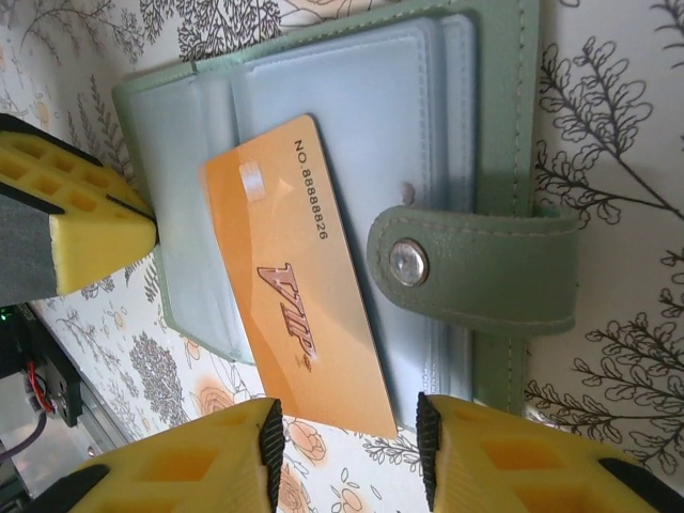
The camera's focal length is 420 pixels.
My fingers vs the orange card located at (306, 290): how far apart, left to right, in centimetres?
left: 1.2

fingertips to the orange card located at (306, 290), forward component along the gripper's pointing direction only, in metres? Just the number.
0.031

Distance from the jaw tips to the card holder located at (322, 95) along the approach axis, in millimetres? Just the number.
37

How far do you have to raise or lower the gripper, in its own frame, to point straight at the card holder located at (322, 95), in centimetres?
up: 6.4

